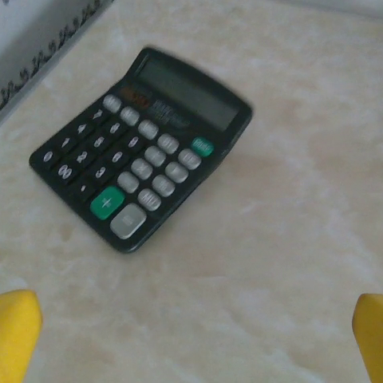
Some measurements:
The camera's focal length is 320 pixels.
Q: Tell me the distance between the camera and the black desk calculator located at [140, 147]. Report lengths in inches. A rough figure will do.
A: The black desk calculator located at [140, 147] sits about 9 in away.
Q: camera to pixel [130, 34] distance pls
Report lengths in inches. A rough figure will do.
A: 14 in from the camera.
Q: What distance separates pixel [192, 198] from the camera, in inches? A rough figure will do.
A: Close to 10 in.
